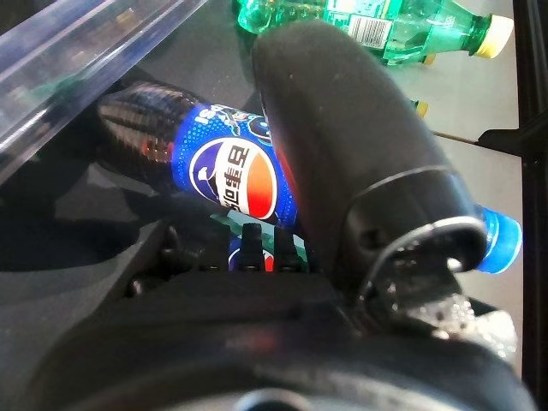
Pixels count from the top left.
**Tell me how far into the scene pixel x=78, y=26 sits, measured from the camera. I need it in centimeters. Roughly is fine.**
14 centimeters.

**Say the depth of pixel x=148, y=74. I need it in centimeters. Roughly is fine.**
19 centimeters.

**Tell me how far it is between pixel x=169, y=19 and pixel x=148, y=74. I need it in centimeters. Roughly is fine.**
4 centimeters.

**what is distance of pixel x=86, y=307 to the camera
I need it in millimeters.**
203 millimeters.

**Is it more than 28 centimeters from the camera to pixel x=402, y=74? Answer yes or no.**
Yes.

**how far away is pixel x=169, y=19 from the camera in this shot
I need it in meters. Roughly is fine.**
0.19 meters.

